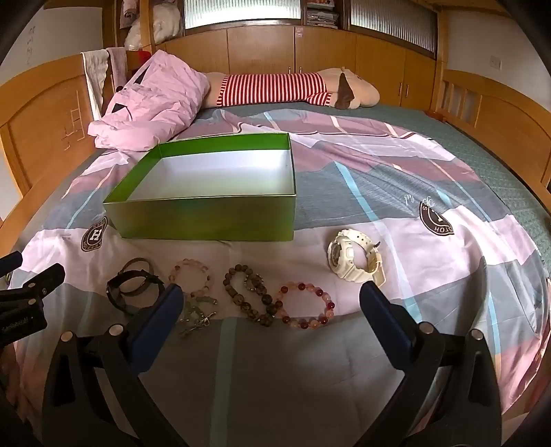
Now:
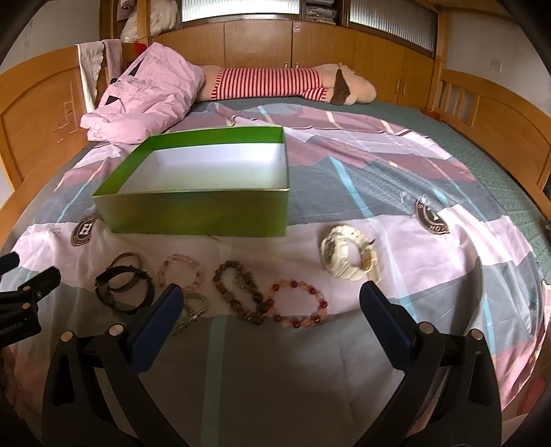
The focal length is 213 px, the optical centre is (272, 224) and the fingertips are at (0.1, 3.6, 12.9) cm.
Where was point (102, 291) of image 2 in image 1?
[113, 295]
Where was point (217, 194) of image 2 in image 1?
[225, 200]
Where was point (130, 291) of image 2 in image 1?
[141, 295]
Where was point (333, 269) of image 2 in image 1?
[339, 271]
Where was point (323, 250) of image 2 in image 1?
[329, 253]
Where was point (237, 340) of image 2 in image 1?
[247, 341]
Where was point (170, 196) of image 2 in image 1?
[179, 202]
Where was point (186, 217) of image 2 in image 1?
[196, 222]
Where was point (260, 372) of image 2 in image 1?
[268, 372]
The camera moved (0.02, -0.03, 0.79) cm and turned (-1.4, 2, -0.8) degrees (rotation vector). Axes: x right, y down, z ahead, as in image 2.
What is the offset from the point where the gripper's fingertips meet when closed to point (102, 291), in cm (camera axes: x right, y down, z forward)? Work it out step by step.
Match in image 1: (113, 295)
Lens distortion: too large to triangulate
Estimated depth ≈ 18.1 cm
Right of the camera ≈ -20.0 cm
Down from the camera ≈ 7.9 cm
From the fingertips = (right, down, depth) - fingertips = (-20.0, 7.9, 18.1) - (0.1, 3.6, 12.9) = (-20.1, 4.3, 5.2) cm
Would the fingertips close on that exact spot? no
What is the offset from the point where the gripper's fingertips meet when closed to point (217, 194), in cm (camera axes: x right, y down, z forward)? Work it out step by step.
Match in image 1: (225, 200)
Lens distortion: small
With the camera's turn undone = (225, 200) rotated by (1.4, -2, 0.8) degrees = (217, 194)
Shift in x = 217 - 217 = 0 px, too small to triangulate
Estimated depth ≈ 21.9 cm
Right of the camera = (x - centre x) × depth / focal length = (217 - 272) × 21.9 / 213 = -5.7 cm
Down from the camera = (y - centre y) × depth / focal length = (194 - 224) × 21.9 / 213 = -3.1 cm
From the fingertips = (right, down, depth) - fingertips = (-5.7, -3.1, 21.9) - (0.1, 3.6, 12.9) = (-5.8, -6.7, 9.0) cm
Would the fingertips close on that exact spot? no
